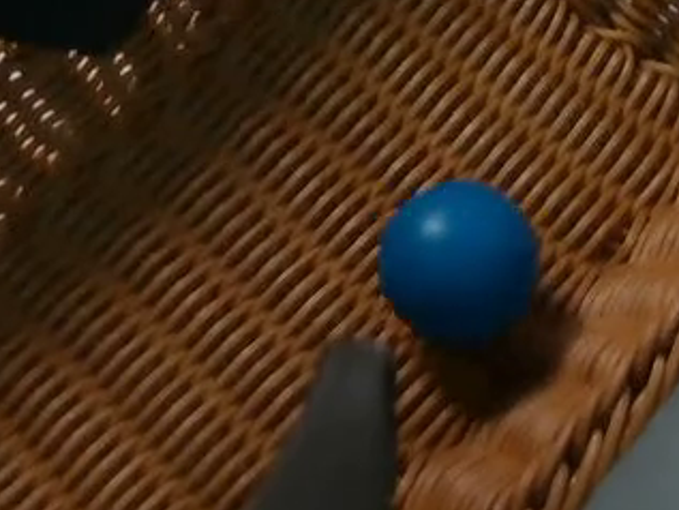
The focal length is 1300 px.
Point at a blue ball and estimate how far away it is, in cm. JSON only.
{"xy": [459, 247], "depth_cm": 34.3}
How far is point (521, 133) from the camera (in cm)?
39.6
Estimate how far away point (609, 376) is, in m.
0.32
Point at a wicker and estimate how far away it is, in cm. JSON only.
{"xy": [26, 318], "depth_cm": 37.6}
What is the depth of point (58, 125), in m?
0.38
